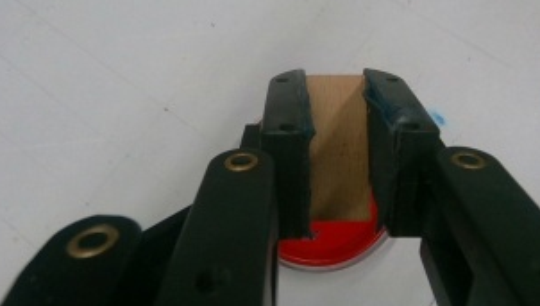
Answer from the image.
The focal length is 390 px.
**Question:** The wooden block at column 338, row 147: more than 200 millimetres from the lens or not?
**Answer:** No

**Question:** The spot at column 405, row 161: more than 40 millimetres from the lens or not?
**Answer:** Yes

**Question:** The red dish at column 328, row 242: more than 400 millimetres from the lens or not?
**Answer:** No

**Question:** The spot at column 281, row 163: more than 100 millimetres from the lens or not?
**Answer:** No

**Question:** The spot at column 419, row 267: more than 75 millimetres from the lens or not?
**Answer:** Yes

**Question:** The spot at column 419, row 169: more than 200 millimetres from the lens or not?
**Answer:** No

